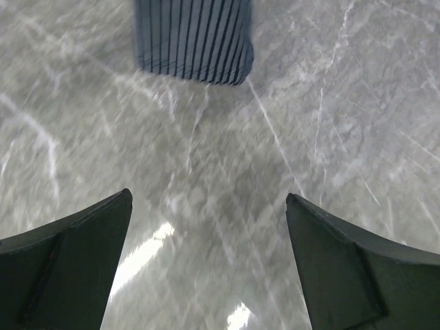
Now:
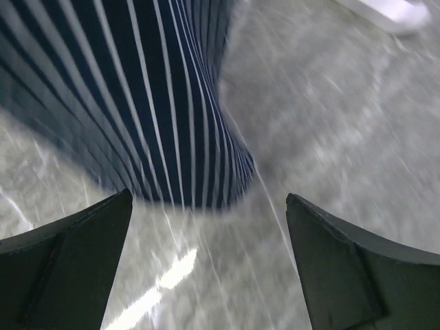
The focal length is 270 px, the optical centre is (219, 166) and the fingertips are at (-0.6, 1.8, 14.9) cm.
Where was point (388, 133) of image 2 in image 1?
[354, 60]
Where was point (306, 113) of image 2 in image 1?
[290, 43]
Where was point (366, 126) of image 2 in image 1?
[337, 55]
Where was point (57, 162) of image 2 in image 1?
[71, 84]
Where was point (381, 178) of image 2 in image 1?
[348, 94]
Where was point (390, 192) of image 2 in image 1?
[355, 104]
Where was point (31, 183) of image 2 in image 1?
[45, 101]
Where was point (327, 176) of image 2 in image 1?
[308, 92]
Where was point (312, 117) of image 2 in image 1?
[294, 46]
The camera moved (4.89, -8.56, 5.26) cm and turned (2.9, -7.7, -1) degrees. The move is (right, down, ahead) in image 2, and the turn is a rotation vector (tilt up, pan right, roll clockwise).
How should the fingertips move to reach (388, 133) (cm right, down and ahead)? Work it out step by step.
Match in image 1: (354, 60)
Lens distortion: small
Corrected for the turn = (354, 60) rotated by (-2.9, 7.7, 1) degrees = (402, 70)
Parallax in y = 70 - 133 = -63 px
Pixels from centre = 70 - 166 = -96 px
Depth = (focal length * move down - pixels from centre * move ahead) / parallax = (270 * (-8.56) - (-96) * 5.26) / (-63) = (-2311.2 - (-504.96)) / (-63) = -1806.24 / (-63) = 28.7 cm
Right of the camera ≈ 18.3 cm
Down from the camera ≈ -3.5 cm
From the fingertips = (right, down, depth) - fingertips = (18.3, -3.5, 28.7) - (-0.6, 1.8, 14.9) = (18.9, -5.3, 13.8) cm
Between the fingers? no
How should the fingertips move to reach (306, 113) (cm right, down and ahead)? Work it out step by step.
Match in image 1: (290, 43)
Lens distortion: small
Corrected for the turn = (290, 43) rotated by (-2.9, 7.7, 1) degrees = (331, 56)
Parallax in y = 56 - 113 = -57 px
Pixels from centre = 56 - 166 = -110 px
Depth = (focal length * move down - pixels from centre * move ahead) / parallax = (270 * (-8.56) - (-110) * 5.26) / (-57) = (-2311.2 - (-578.6)) / (-57) = -1732.6 / (-57) = 30.4 cm
Right of the camera ≈ 10.0 cm
Down from the camera ≈ -6.1 cm
From the fingertips = (right, down, depth) - fingertips = (10.0, -6.1, 30.4) - (-0.6, 1.8, 14.9) = (10.6, -7.9, 15.5) cm
Between the fingers? no
